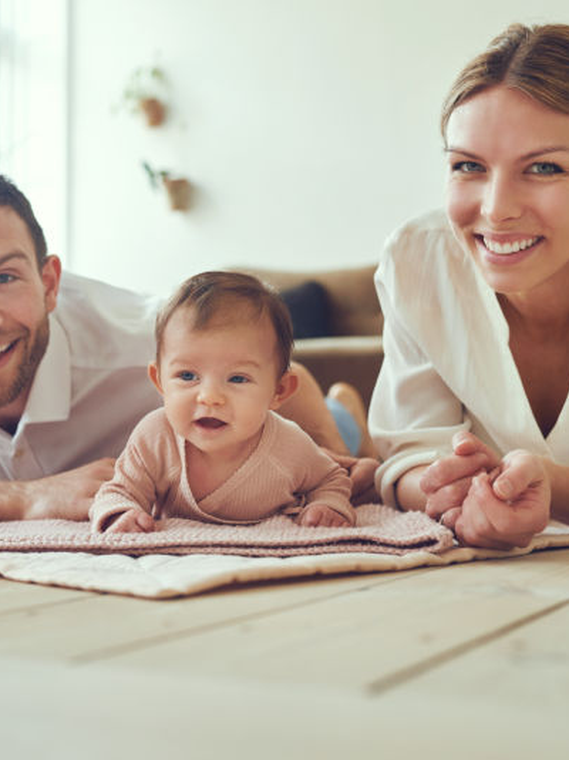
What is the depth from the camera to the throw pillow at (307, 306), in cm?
381.8
